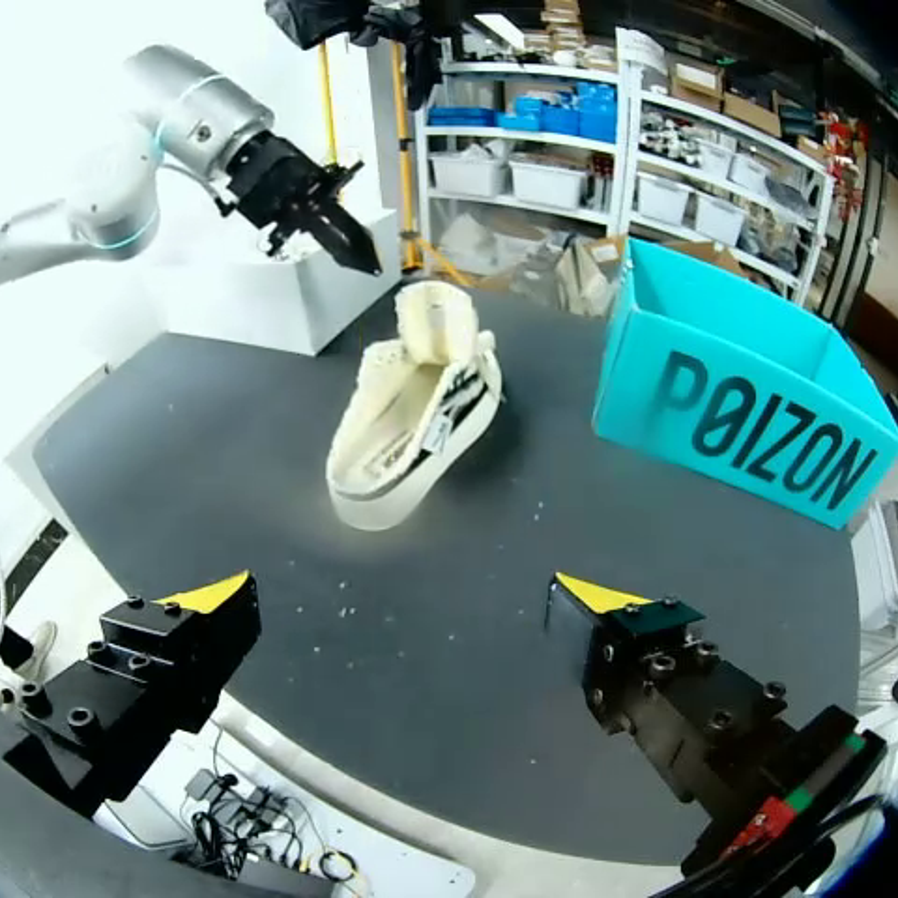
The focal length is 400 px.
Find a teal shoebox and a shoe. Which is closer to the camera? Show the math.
Teal shoebox: pixel (726, 382), depth ≈ 27.1 cm
Shoe: pixel (451, 397), depth ≈ 34.4 cm
Depths: 27.1 < 34.4
Closer to the camera: teal shoebox
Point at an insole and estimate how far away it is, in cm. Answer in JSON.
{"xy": [380, 444], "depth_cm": 37.2}
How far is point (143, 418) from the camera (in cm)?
47.1
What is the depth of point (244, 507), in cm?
35.8
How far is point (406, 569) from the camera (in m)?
0.308
